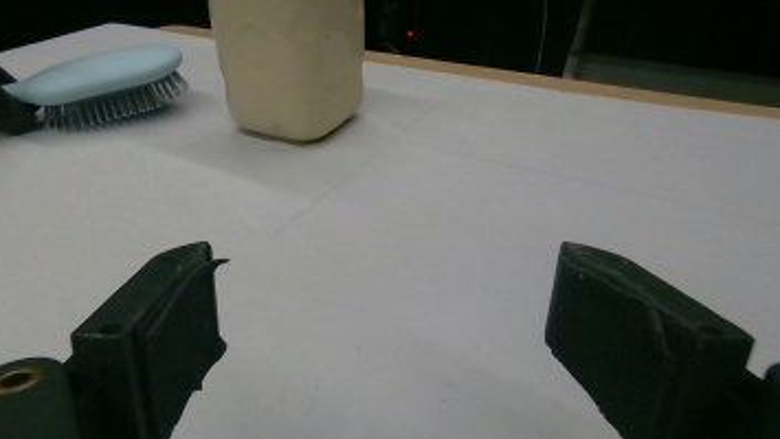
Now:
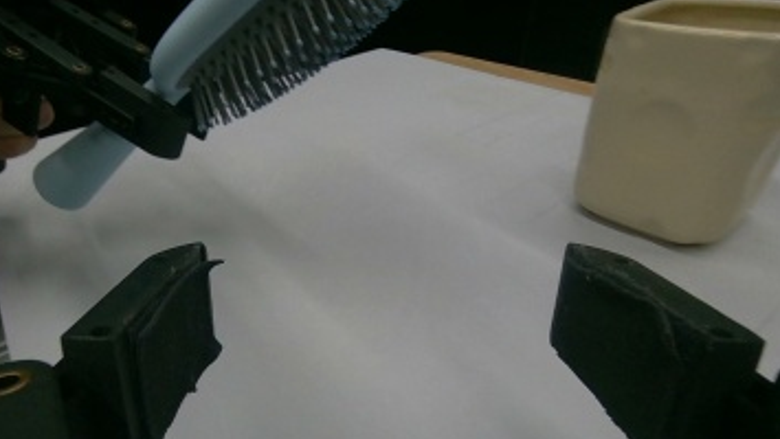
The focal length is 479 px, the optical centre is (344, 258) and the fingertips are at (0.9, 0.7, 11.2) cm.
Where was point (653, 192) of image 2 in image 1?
[271, 101]
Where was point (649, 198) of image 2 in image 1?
[271, 107]
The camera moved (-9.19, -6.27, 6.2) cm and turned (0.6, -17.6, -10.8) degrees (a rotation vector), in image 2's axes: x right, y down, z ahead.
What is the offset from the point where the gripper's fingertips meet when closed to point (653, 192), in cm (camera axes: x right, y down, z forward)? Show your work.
Match in image 1: (271, 101)
Lens distortion: small
With the camera's turn undone = (271, 101) rotated by (-0.6, 17.6, 10.8) degrees = (449, 108)
Parallax in x = 449 - 653 = -204 px
Pixels from centre = 449 - 344 = 105 px
Depth = (focal length * move right - pixels from centre * move ahead) / parallax = (479 * (-9.19) - 105 * 6.2) / (-204) = (-4402.01 - 651) / (-204) = -5053.01 / (-204) = 24.8 cm
Right of the camera ~ 16.2 cm
Down from the camera ~ -3.5 cm
From the fingertips = (right, down, depth) - fingertips = (16.2, -3.5, 24.8) - (0.9, 0.7, 11.2) = (15.3, -4.2, 13.6) cm
Between the fingers? no
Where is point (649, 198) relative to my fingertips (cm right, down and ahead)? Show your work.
Match in image 1: (271, 107)
Lens distortion: small
With the camera's turn undone = (271, 107) rotated by (-0.6, 17.6, 10.8) degrees = (448, 114)
Parallax in x = 448 - 649 = -201 px
Pixels from centre = 448 - 344 = 104 px
Depth = (focal length * move right - pixels from centre * move ahead) / parallax = (479 * (-9.19) - 104 * 6.2) / (-201) = (-4402.01 - 644.8) / (-201) = -5046.81 / (-201) = 25.1 cm
Right of the camera = (x - centre x) * depth / focal length = (649 - 344) * 25.1 / 479 = 16.0 cm
Down from the camera = (y - centre y) * depth / focal length = (198 - 258) * 25.1 / 479 = -3.1 cm
From the fingertips = (right, down, depth) - fingertips = (16.0, -3.1, 25.1) - (0.9, 0.7, 11.2) = (15.1, -3.8, 13.9) cm
Between the fingers? no
